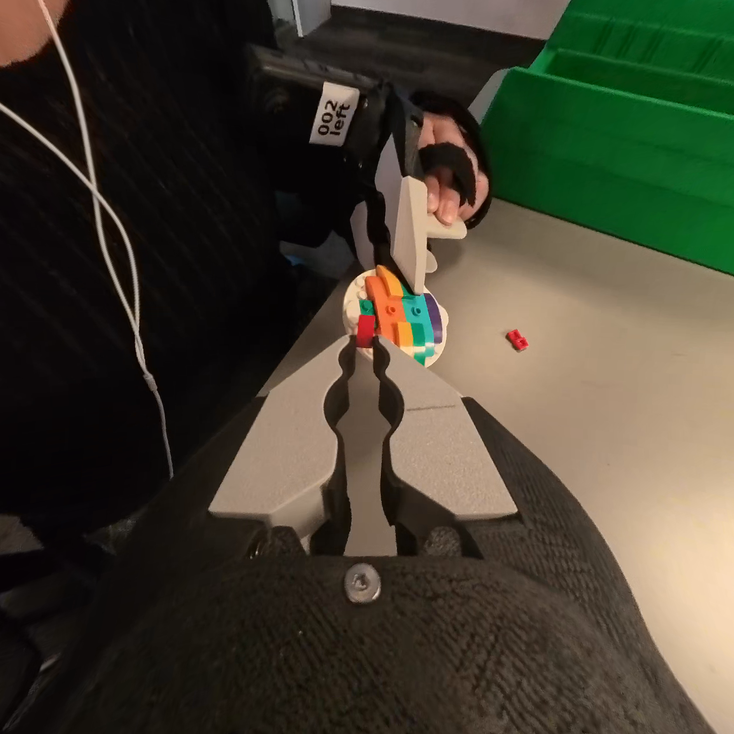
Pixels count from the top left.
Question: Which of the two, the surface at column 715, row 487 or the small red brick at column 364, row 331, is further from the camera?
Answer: The surface at column 715, row 487

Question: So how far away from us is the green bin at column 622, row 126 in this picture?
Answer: 8.4 inches

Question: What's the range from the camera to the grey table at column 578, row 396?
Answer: 8.8 inches

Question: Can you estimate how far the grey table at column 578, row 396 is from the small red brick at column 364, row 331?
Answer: 6.8 inches

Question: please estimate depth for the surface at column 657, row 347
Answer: 9.4 inches

